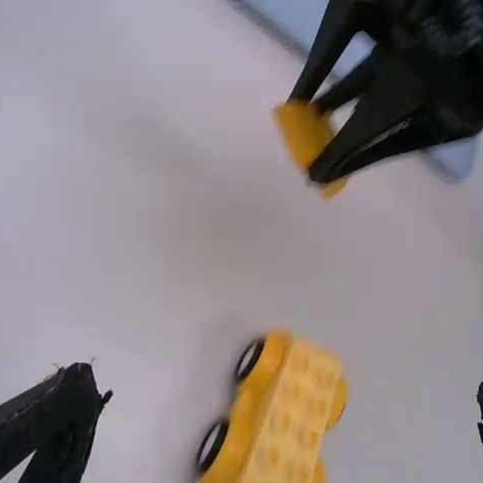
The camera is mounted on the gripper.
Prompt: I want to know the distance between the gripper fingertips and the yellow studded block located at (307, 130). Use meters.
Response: 0.133

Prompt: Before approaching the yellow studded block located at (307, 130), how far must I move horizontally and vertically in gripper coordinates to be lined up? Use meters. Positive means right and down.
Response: [0.010, -0.039]

